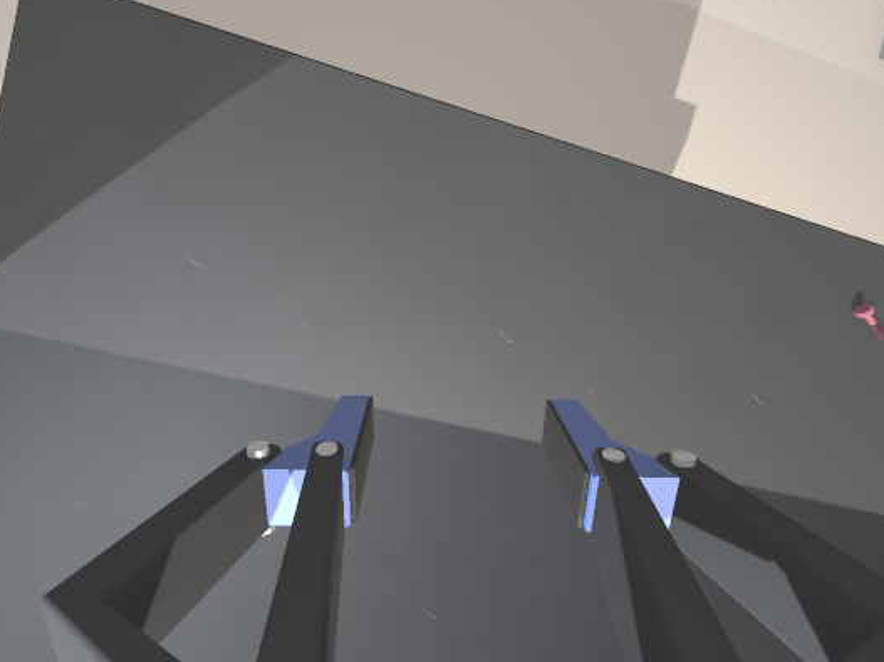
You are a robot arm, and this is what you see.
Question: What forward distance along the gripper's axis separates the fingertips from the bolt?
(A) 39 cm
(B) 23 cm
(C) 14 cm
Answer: B

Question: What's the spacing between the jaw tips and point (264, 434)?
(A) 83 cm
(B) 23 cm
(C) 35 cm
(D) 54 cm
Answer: B

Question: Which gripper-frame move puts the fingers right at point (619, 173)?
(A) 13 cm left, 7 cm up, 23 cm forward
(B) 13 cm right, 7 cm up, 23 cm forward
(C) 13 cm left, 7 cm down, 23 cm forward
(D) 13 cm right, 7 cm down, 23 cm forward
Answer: B

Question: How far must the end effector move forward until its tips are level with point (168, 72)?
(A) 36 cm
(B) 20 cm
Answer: B

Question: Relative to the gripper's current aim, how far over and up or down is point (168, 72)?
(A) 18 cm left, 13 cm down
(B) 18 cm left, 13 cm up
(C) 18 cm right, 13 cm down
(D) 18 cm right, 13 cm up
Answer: B

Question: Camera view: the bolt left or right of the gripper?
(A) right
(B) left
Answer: A

